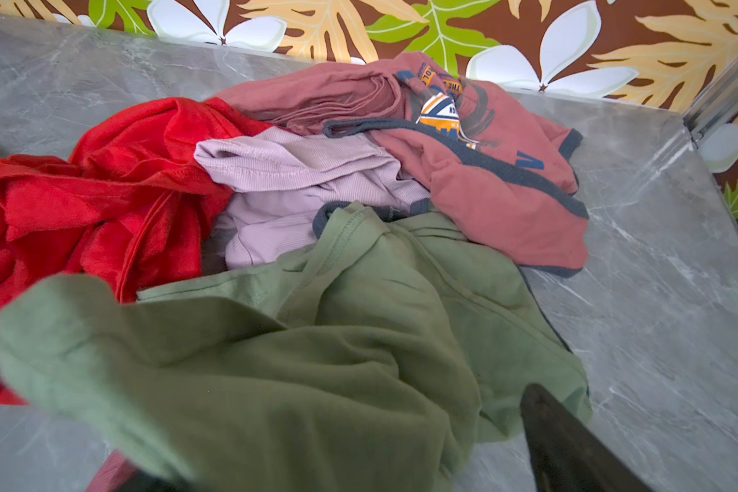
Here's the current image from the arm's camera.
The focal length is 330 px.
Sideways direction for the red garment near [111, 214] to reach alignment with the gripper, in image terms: right.
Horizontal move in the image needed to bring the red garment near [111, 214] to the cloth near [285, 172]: right.
